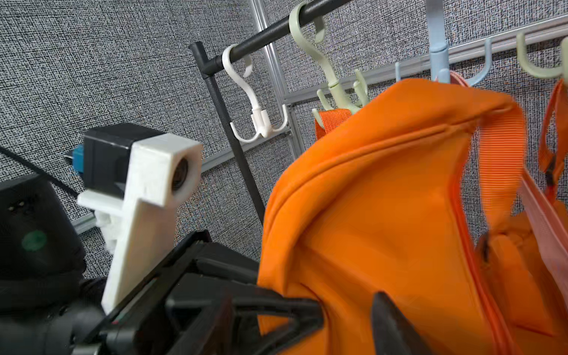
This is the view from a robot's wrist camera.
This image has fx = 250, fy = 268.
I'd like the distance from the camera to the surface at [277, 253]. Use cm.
13.2 cm
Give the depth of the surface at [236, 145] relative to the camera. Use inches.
16.2 in
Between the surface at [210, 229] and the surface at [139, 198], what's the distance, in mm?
688 mm
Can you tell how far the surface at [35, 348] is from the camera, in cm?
15.8 cm
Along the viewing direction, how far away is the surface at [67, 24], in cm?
55.1 cm
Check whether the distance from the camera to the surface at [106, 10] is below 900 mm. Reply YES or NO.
YES
